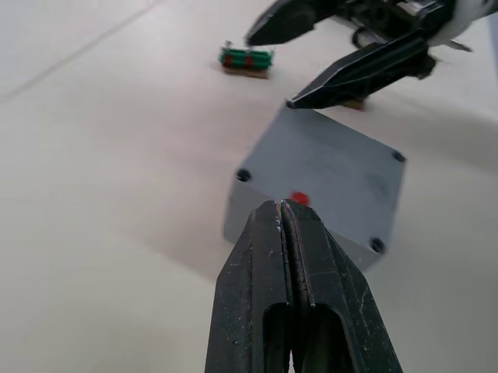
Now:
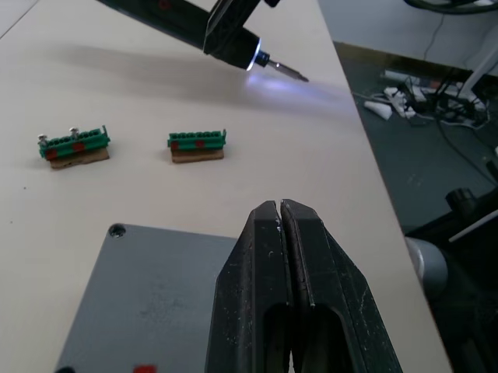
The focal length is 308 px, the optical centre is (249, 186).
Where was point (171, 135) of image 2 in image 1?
hidden
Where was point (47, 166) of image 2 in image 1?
[220, 69]
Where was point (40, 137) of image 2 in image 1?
[227, 42]
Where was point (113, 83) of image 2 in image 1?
hidden
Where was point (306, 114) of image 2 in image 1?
[455, 104]
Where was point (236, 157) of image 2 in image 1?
[378, 117]
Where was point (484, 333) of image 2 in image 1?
out of view
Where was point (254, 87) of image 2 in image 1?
hidden
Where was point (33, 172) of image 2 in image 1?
[208, 70]
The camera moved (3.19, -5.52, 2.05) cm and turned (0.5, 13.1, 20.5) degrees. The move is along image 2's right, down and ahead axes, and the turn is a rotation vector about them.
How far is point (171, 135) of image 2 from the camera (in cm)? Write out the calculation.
In image 1: hidden, so can't triangulate
Depth by eye ≈ 23.1 cm
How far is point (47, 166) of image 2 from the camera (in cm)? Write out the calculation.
In image 1: (220, 69)
Lens distortion: small
Corrected for the turn = (220, 69) rotated by (-0.5, -13.1, -20.5) degrees = (106, 96)
Parallax in y = 96 − 166 = -70 px
Pixels from centre = 96 − 186 = -90 px
Depth = (focal length × move down − pixels from centre × move ahead) / parallax = (308 × (-5.52) − (-90) × 2.05) / (-70) = (-1700.16 − (-184.5)) / (-70) = -1515.66 / (-70) = 21.7 cm
